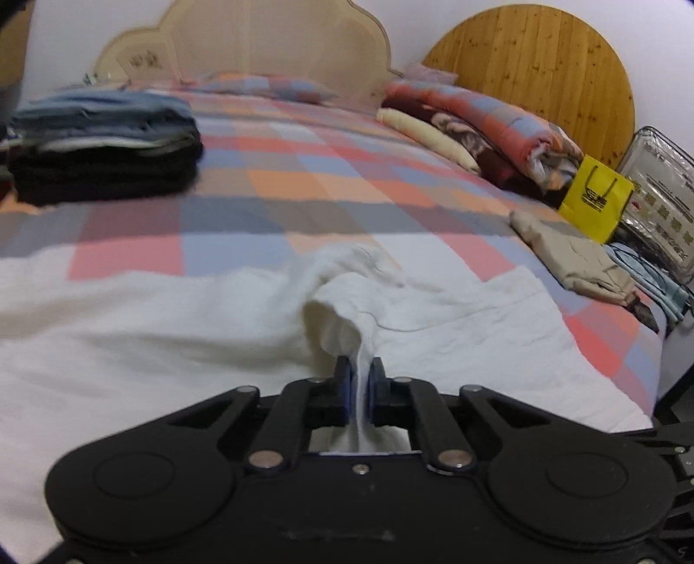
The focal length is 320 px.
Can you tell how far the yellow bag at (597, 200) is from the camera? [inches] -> 33.8 in.
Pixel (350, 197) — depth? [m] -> I'd say 0.461 m.
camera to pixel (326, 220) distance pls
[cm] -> Roughly 37.6 cm from the viewpoint.
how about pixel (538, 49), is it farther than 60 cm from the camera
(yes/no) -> Yes
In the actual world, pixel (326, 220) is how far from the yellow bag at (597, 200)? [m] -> Approximately 1.010 m.
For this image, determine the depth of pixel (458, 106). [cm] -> About 103.1 cm.
